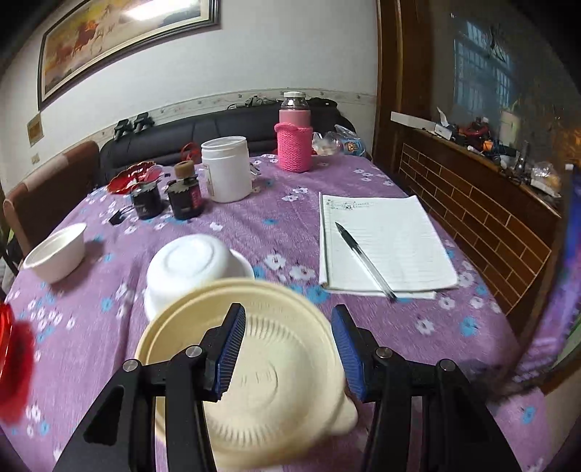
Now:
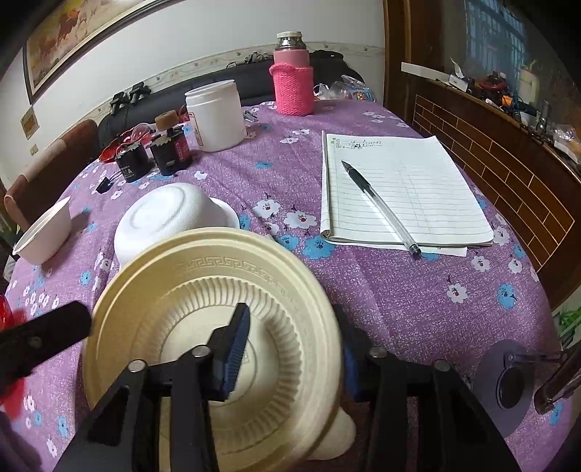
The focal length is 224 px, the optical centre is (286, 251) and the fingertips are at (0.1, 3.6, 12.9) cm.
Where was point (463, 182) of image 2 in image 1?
[435, 237]
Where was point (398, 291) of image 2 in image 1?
[377, 326]
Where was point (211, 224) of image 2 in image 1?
[235, 274]
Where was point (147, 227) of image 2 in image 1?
[182, 272]
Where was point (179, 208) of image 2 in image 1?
[210, 260]
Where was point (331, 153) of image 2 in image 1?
[327, 214]
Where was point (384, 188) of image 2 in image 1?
[369, 246]
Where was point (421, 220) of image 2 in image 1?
[398, 272]
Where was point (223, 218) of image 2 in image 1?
[242, 269]
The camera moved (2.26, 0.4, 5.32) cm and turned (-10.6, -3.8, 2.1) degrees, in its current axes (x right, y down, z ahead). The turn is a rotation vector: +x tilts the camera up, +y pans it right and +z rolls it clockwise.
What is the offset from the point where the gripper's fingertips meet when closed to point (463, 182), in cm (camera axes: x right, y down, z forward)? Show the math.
In image 1: (435, 237)
Lens distortion: too large to triangulate
Depth by eye ≈ 18.8 cm
Right of the camera ≈ 20.3 cm
Down from the camera ≈ -7.9 cm
Offset = (right, down, depth) - fingertips = (20.3, -7.9, 18.8) - (0.1, 3.6, 12.9) = (20.2, -11.5, 5.9) cm
If I closed now, would that point be between the fingertips? no
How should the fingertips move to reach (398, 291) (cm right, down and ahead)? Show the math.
In image 1: (377, 326)
Lens distortion: too large to triangulate
Depth by eye ≈ 14.5 cm
Right of the camera ≈ 8.1 cm
Down from the camera ≈ 2.9 cm
Offset = (right, down, depth) - fingertips = (8.1, 2.9, 14.5) - (0.1, 3.6, 12.9) = (8.0, -0.7, 1.6) cm
If I closed now, would that point be between the fingertips? no
